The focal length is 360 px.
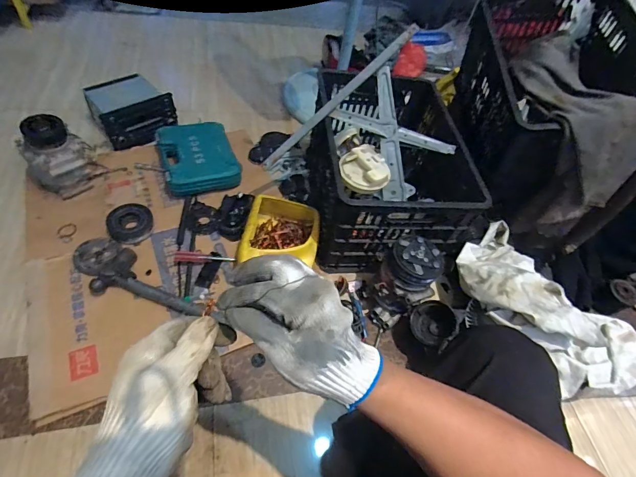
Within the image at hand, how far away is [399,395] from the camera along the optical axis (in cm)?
30.5

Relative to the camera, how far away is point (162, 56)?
4.871ft

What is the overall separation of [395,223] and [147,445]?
2.185 ft

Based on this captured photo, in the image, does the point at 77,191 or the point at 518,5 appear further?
the point at 518,5

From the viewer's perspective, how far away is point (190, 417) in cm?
27.2

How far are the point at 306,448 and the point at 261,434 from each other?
9.2 cm

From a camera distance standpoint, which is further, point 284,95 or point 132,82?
point 284,95

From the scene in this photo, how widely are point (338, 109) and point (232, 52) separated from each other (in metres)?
0.944

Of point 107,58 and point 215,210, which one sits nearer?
point 215,210

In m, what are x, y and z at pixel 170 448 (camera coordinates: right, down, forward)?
(-0.105, 0.150, 0.260)

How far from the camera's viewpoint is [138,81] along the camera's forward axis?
1.132m

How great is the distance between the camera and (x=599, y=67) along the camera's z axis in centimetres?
93.7

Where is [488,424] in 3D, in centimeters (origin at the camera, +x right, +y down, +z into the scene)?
(14.2, 15.4, 30.3)

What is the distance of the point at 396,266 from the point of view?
30.79 inches

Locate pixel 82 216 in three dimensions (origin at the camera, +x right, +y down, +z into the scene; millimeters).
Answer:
(-610, -56, 942)

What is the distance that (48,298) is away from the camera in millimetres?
794

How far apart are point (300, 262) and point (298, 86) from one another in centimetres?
121.9

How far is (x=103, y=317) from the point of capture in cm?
78.9

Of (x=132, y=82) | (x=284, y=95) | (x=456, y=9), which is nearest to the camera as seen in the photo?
(x=132, y=82)

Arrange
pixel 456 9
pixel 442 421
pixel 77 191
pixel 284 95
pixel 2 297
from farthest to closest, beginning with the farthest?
pixel 456 9, pixel 284 95, pixel 77 191, pixel 2 297, pixel 442 421

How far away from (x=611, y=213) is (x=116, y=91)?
1382 mm

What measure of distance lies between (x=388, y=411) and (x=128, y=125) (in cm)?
111.7

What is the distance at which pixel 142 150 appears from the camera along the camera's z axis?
1.120m
